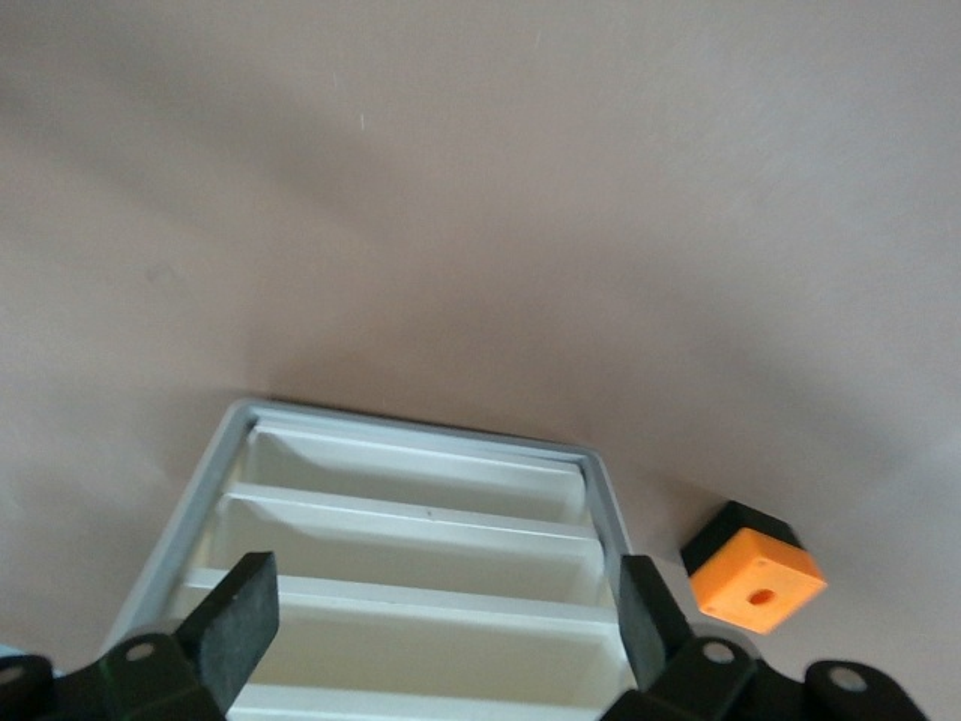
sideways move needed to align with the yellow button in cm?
22.9 cm to the right

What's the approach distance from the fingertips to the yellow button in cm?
~28.9 cm

